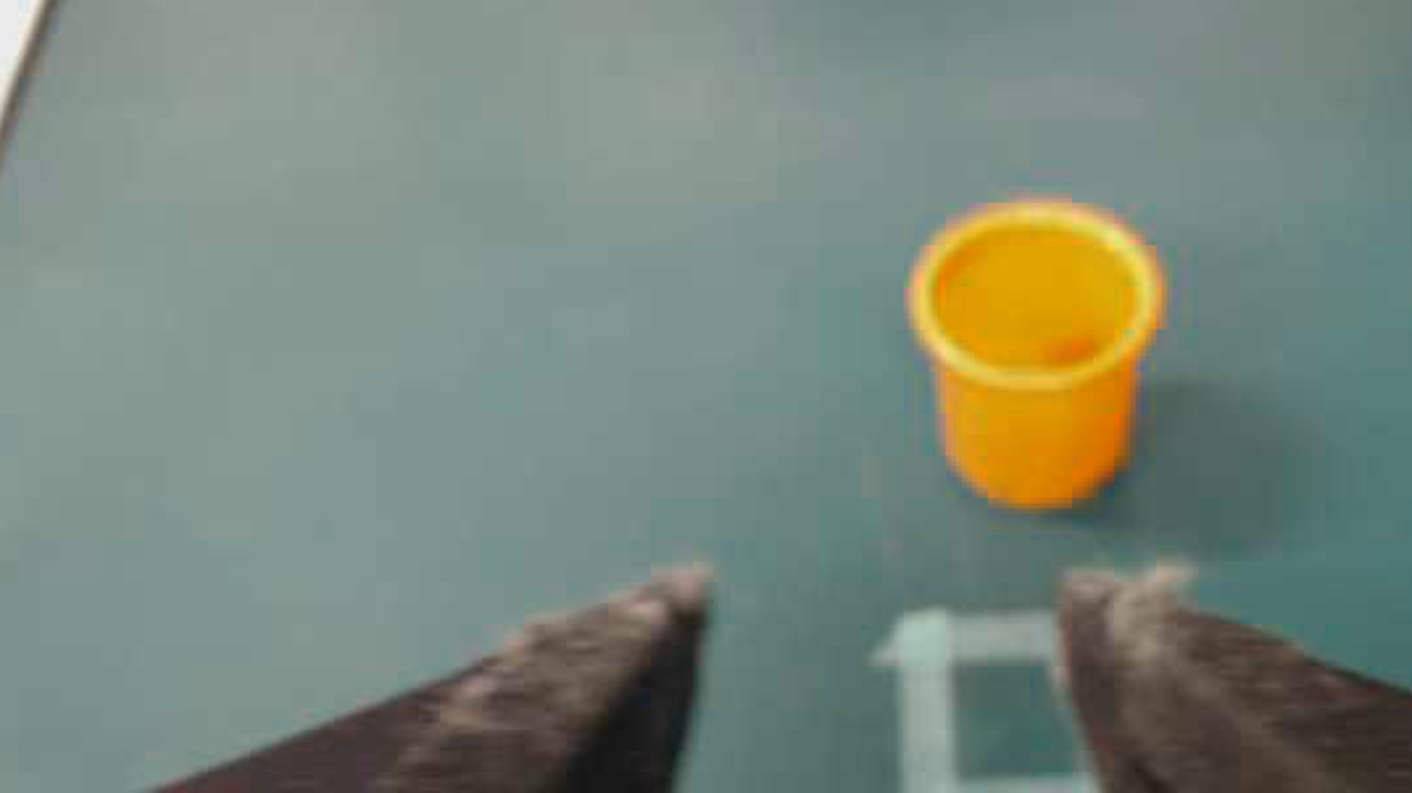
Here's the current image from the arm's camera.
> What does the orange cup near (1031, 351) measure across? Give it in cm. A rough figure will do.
6 cm
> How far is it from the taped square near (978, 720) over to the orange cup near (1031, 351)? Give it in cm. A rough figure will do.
10 cm
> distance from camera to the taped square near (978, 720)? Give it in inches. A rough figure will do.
16 in
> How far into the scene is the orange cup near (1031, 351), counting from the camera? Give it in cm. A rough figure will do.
45 cm
